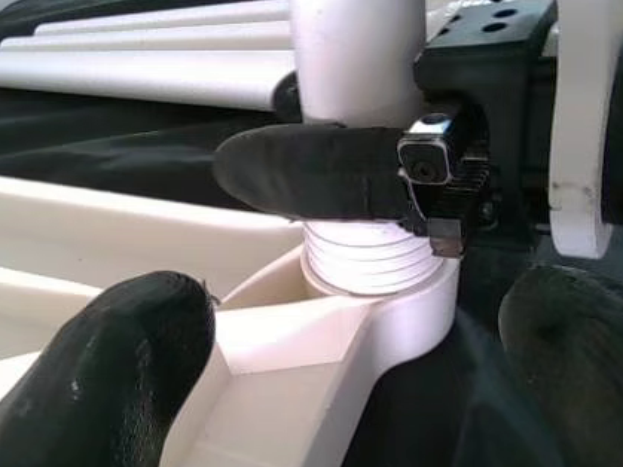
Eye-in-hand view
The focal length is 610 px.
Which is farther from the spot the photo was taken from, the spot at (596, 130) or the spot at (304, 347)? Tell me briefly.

The spot at (304, 347).

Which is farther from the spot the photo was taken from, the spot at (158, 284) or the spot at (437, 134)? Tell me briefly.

The spot at (437, 134).

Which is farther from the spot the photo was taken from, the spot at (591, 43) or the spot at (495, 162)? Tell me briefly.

The spot at (495, 162).

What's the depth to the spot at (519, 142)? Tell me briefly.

5.4 in from the camera.

